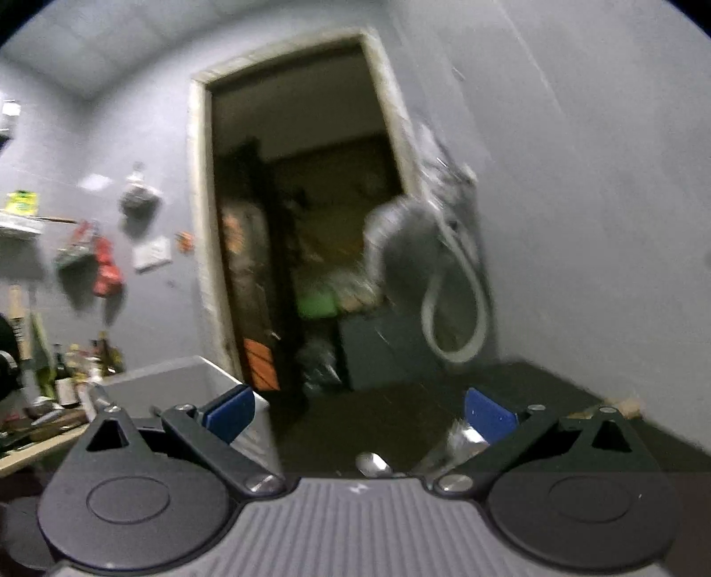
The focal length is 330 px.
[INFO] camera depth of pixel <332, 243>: 210.7 cm
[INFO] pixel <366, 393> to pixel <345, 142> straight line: 193.0 cm
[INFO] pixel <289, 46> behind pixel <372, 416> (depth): 41.3 cm
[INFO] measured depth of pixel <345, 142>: 207.3 cm
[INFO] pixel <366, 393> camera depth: 68.5 cm
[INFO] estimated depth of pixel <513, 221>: 57.0 cm
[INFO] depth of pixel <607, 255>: 29.5 cm
